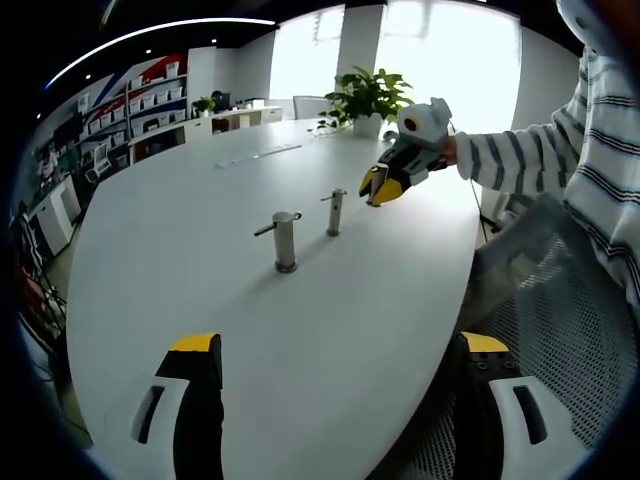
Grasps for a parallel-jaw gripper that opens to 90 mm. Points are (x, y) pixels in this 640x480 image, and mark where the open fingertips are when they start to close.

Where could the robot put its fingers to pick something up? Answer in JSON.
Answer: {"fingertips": [[327, 204], [343, 222]]}

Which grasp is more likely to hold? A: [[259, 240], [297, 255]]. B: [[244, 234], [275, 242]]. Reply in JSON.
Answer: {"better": "A", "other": "finger_hits_object"}

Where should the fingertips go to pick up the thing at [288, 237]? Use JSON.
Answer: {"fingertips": [[268, 237], [302, 244]]}

